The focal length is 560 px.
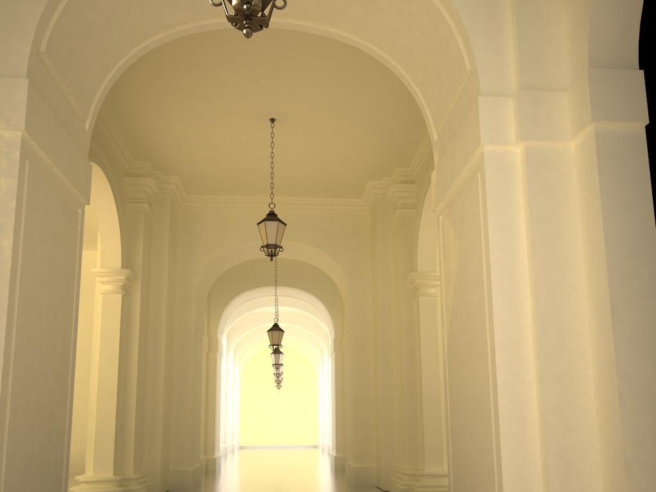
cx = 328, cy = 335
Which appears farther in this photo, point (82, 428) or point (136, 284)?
point (82, 428)

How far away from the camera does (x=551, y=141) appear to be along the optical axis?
4.47 m

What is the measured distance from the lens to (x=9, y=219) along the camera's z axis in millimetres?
4147

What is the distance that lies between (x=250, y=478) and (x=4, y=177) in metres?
11.4

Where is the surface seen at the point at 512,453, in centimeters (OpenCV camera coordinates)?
(137, 88, 418)

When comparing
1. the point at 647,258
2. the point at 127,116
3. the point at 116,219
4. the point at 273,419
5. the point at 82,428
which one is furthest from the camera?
the point at 273,419

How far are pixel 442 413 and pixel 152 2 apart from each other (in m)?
8.31

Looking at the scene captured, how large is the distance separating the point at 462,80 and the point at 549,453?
330cm

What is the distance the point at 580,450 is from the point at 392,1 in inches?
172

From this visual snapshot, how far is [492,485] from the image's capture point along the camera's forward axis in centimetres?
434

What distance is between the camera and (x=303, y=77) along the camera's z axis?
8.56m

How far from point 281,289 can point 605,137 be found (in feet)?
46.6

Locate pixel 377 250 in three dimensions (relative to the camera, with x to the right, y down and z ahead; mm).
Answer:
(1078, -1863, 12337)

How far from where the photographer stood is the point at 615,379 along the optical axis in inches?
155

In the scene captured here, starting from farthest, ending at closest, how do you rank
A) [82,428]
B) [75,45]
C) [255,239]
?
[82,428], [255,239], [75,45]

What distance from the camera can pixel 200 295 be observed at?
13.3 meters

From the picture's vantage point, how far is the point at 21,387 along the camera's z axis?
14.0ft

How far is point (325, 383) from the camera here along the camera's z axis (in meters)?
30.1

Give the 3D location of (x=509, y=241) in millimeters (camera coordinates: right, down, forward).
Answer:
(1438, -747, 4441)

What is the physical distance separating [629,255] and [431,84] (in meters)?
2.76

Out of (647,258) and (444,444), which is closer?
(647,258)

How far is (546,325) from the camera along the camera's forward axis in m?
4.25
